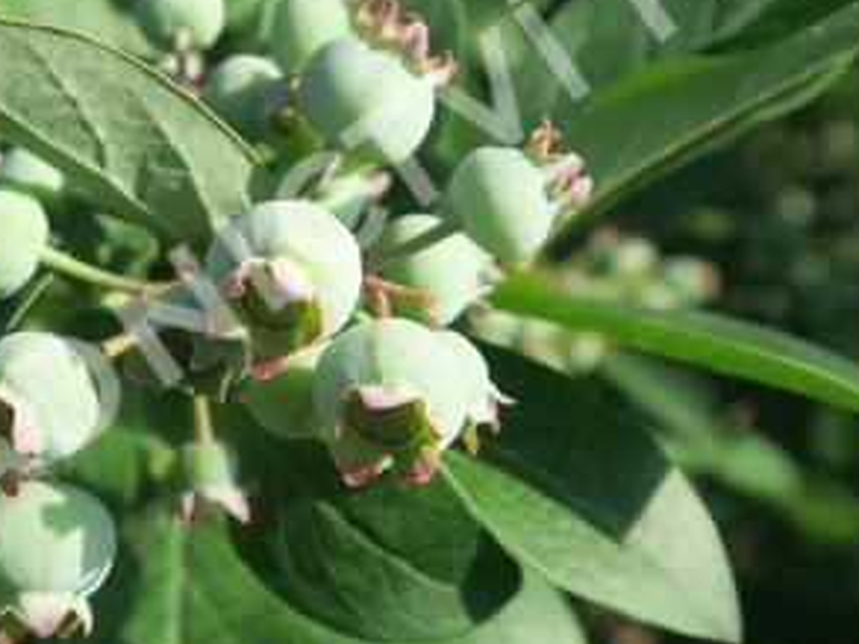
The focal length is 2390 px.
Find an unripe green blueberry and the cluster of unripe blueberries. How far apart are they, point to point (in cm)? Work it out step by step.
Unripe green blueberry: pixel (286, 277), depth: about 16.4 cm
Cluster of unripe blueberries: pixel (186, 330), depth: about 17.9 cm
Difference across the image: about 0.8 cm
Depth difference = 17.9 - 16.4 = 1.5 cm
Total distance = sqrt(difference across the image^2 + depth difference^2) = sqrt(0.8^2 + 1.5^2) = 1.7 cm
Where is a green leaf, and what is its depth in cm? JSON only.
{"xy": [795, 48], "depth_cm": 19.1}
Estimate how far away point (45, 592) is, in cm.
17.8
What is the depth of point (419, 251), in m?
0.180
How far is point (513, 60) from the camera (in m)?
0.216
